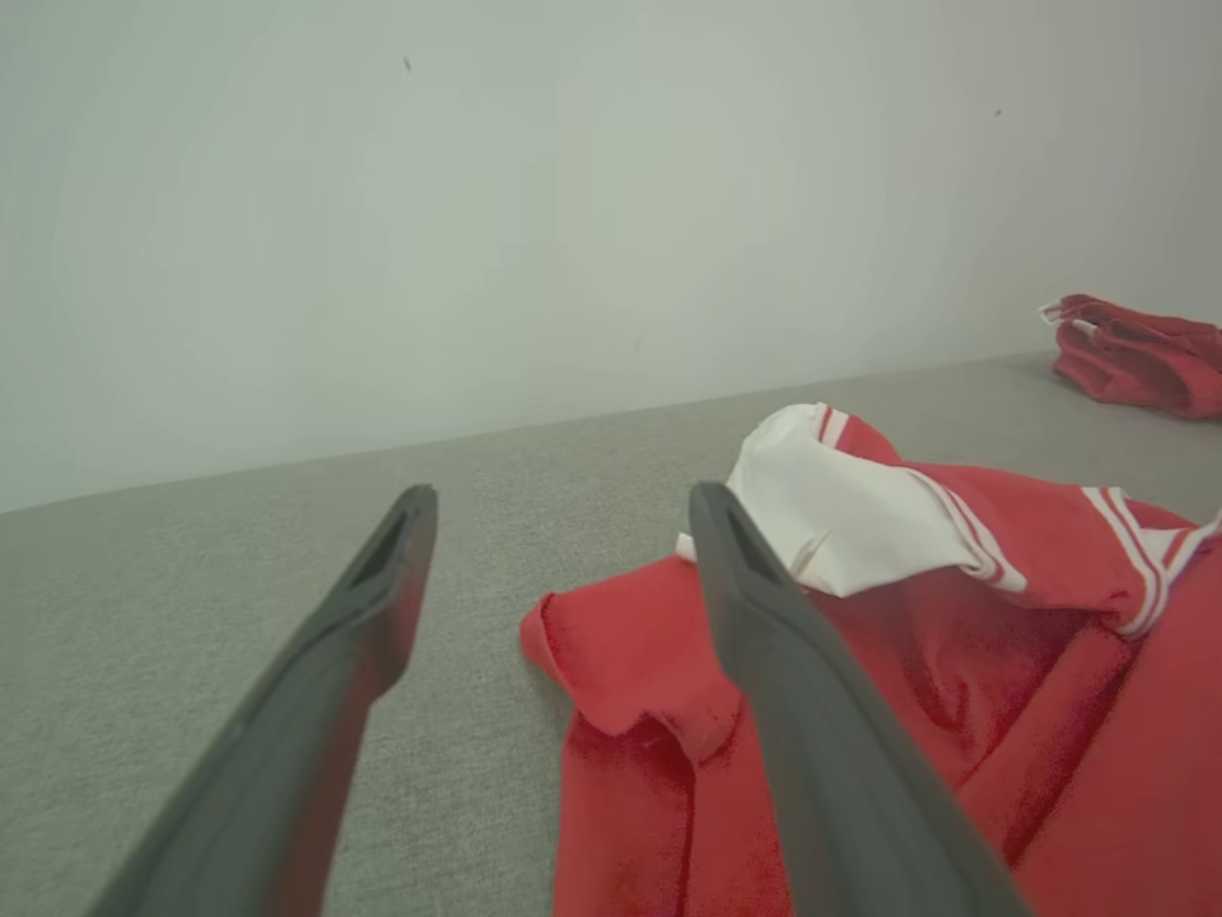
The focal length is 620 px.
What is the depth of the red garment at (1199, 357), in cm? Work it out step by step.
True size ≈ 6.2 cm
Opposite edges: (1186, 416), (1207, 323)
Size in pixels = √((1207 − 1186)² + (416 − 323)²) = 95 px
Depth = focal length × true size ÷ size in pixels = 620 × 6.2 ÷ 95 = 40.5 cm
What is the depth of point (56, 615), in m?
0.289
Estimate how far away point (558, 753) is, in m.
0.211
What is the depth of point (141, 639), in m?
0.267
